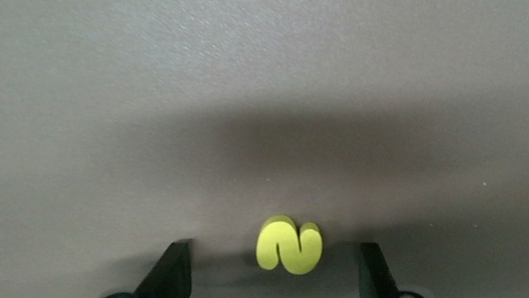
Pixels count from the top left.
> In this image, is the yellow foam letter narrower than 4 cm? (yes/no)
Yes
